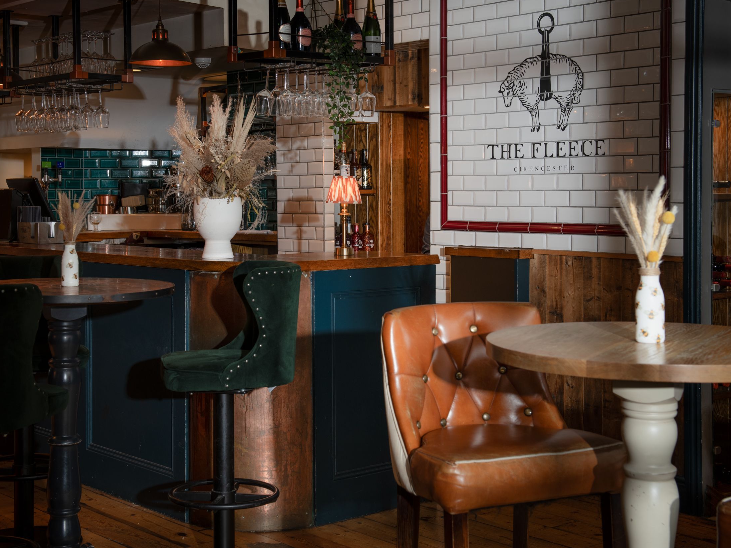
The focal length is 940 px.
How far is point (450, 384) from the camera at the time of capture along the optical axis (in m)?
2.86

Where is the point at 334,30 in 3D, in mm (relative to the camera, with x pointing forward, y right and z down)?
(4770, -160, -1249)

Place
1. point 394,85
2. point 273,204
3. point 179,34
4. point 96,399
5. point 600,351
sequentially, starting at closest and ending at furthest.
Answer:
point 600,351
point 96,399
point 394,85
point 179,34
point 273,204

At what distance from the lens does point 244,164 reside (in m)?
4.19

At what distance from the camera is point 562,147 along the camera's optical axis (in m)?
4.95

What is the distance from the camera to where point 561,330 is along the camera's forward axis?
259cm

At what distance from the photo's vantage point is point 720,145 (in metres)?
4.42

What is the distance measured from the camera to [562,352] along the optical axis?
7.12 ft

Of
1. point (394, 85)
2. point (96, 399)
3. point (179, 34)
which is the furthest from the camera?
point (179, 34)

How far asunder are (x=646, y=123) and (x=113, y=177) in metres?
7.04

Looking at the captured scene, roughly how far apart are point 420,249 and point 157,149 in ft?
14.6

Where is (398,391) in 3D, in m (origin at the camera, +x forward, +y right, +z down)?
(2.70, 0.09, 0.34)

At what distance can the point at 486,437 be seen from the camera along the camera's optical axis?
2.65m

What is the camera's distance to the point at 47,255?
5024 mm

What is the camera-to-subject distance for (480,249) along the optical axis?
17.3ft

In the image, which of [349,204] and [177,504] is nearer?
[177,504]

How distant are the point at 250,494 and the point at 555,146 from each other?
8.34 feet

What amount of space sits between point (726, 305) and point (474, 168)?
1574 millimetres

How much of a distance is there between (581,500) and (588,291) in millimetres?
1037

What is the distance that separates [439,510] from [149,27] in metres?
5.32

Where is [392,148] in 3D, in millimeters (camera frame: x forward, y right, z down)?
(6559, 186, -881)

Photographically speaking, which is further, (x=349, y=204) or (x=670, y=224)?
(x=349, y=204)

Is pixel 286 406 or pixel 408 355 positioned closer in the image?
pixel 408 355
